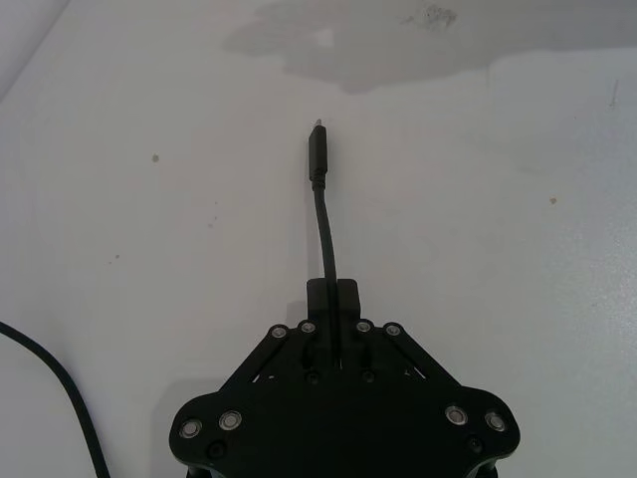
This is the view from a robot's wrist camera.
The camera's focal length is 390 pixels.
[request] Tell which is farther away: the surface at (x=336, y=188) or the surface at (x=534, y=359).
[reply] The surface at (x=336, y=188) is more distant.
[request] camera to the surface at (x=106, y=152) distance pls
[reply] Estimated at 10.8in.
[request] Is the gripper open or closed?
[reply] Closed, gripping something
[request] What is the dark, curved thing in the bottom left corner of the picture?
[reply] A black cable
[request] Check whether the distance from the camera to the surface at (x=589, y=423) exceeds 8.8in. Write 1 for yes and 0 for no.
[reply] 0
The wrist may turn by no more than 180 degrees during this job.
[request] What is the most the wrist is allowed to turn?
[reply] The wrist may turn by at most 180 degrees.
[request] How far does the white counter near (x=518, y=230) lie from the point of view of this shot?
[reply] Somewhere near 7.0in.
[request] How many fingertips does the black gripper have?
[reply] The gripper has two fingertips.
